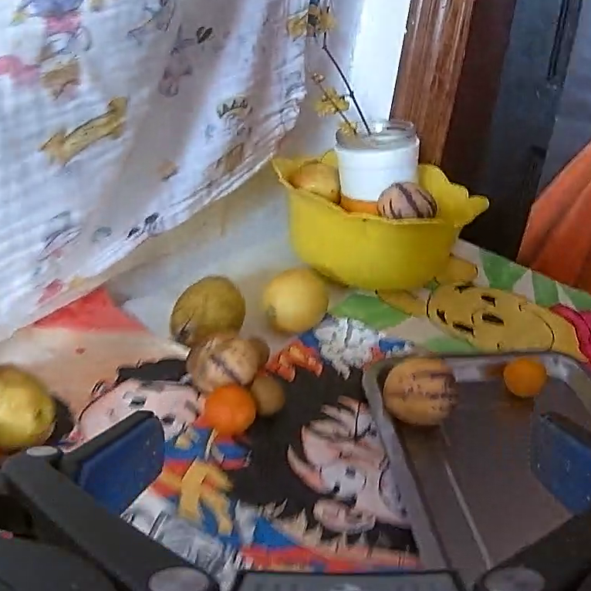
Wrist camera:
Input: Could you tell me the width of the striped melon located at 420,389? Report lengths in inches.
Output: 2
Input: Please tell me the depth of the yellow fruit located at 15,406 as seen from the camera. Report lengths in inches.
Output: 11
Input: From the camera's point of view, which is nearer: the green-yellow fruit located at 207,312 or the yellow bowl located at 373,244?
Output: green-yellow fruit
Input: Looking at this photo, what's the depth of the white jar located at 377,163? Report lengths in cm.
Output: 52
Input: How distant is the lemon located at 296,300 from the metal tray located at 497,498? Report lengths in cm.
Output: 22
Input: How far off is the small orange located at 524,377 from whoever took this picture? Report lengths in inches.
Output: 17
